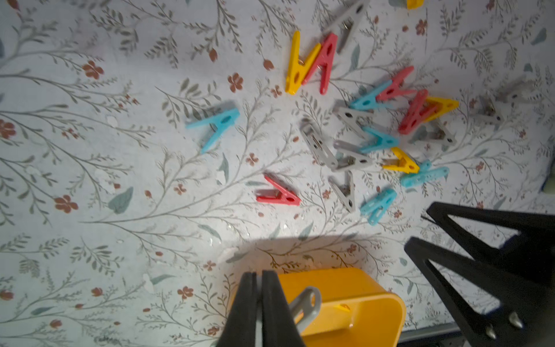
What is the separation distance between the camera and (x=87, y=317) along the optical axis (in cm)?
22.9

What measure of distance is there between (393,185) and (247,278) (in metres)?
0.29

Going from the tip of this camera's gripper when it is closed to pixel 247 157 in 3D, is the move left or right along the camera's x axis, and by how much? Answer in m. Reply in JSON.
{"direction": "left", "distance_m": 0.020}

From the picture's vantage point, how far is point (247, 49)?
20.0cm

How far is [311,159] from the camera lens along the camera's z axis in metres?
0.25

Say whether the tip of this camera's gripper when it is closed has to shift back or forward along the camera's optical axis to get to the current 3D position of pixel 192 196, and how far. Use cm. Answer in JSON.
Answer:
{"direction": "forward", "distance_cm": 12.6}

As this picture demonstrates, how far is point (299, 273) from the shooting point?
0.936ft

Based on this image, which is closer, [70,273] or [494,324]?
[494,324]

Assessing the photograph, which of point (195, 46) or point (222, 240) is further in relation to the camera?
point (222, 240)

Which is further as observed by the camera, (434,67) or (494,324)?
(434,67)

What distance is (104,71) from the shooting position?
6.82 inches

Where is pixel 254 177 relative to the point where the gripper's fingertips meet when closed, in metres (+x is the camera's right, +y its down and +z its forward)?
(-0.012, -0.044, 0.140)

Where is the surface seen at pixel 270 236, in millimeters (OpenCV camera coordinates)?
(9, 81, 261)

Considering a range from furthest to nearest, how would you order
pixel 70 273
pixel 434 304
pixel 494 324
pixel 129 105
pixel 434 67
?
pixel 434 304
pixel 434 67
pixel 70 273
pixel 129 105
pixel 494 324

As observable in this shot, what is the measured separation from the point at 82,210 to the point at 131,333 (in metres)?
0.17

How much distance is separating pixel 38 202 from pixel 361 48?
0.37 meters

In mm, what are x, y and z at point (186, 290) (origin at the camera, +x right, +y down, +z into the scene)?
(-99, 141, 247)

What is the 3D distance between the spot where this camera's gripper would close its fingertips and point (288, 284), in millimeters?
191

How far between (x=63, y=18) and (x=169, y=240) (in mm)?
211

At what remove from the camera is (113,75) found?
175 mm

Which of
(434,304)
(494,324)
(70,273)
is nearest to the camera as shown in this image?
(494,324)

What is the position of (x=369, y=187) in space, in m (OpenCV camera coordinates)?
(0.152, 0.021, 0.280)

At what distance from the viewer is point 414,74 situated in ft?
0.82

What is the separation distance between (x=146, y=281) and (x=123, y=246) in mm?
51

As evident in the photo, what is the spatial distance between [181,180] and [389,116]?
271 millimetres

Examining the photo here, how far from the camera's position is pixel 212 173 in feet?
0.73

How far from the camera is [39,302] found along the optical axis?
0.21 meters
